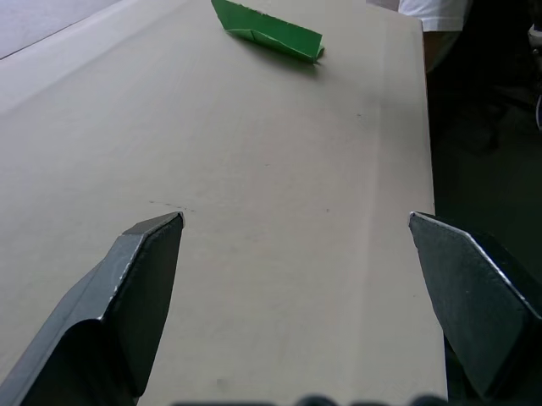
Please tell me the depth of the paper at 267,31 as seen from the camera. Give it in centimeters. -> 37.1 cm
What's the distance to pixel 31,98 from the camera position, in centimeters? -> 25.1 cm
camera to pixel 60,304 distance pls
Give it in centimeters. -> 6.1 cm
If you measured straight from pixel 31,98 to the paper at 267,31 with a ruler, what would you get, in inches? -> 9.5 in
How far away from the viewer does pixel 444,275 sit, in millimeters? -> 83 mm
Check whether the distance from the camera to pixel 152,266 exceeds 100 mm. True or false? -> false
